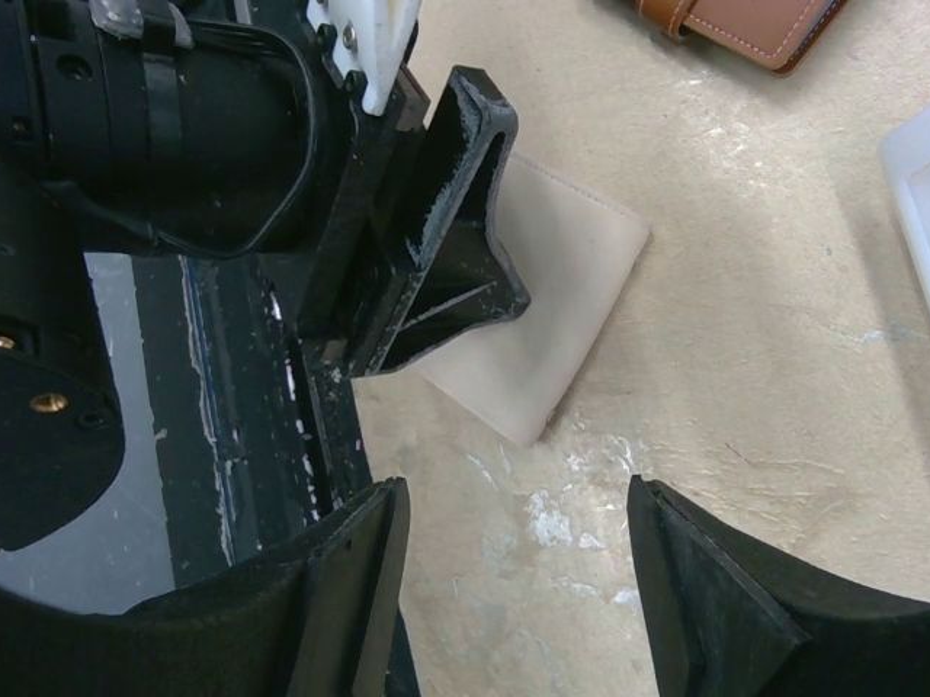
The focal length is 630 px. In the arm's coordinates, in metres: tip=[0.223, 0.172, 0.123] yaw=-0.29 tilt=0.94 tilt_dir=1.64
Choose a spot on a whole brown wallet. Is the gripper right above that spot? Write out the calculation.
Whole brown wallet: at (770, 29)
Going straight down, the gripper lands at: (647, 435)
Error right in the picture ≈ 0.052 m
Error up in the picture ≈ 0.145 m
Picture right, in the arm's axes = (cos(yaw), sin(yaw)) = (cos(-0.29), sin(-0.29)) = (0.958, -0.286)
Picture up, in the arm's axes = (-sin(yaw), cos(yaw)) = (0.286, 0.958)
Move = error right · picture right + error up · picture up = 0.052 · (0.958, -0.286) + 0.145 · (0.286, 0.958) = (0.091, 0.124) m
Goal = tip + move = (0.223, 0.172) + (0.091, 0.124) = (0.314, 0.296) m
Distance to move = √(0.091² + 0.124²) = 0.154 m
Lined up (within 0.02 m)? 0.154 ≥ 0.02, so no
